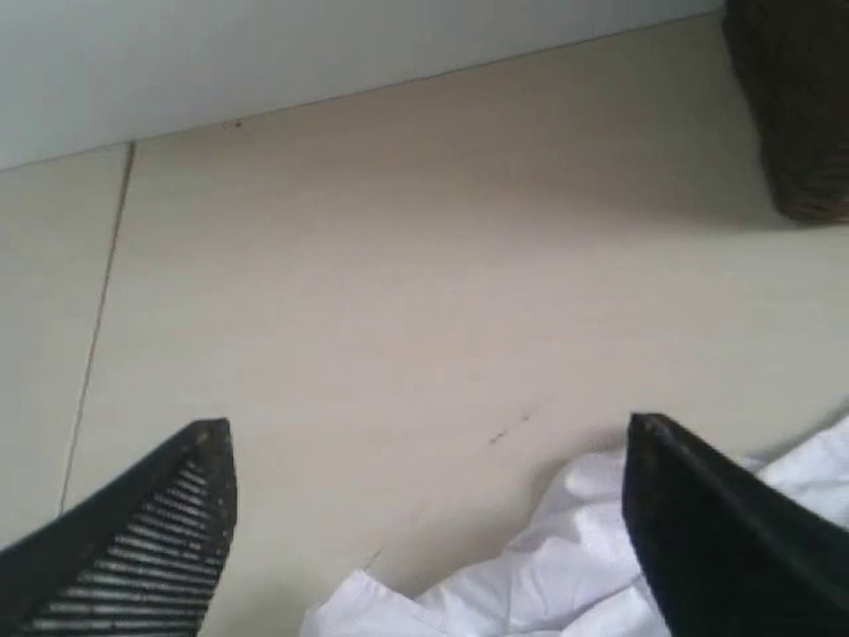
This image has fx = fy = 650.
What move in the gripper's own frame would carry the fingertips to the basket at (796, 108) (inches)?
9.8 to the right; 1.2 up; 14.0 forward
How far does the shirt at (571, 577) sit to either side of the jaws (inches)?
3.5 to the right
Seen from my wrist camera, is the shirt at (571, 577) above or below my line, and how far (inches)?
9.1 down
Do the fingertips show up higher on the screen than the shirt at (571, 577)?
yes
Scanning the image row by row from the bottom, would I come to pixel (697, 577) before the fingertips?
yes
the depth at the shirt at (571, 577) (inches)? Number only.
15.6
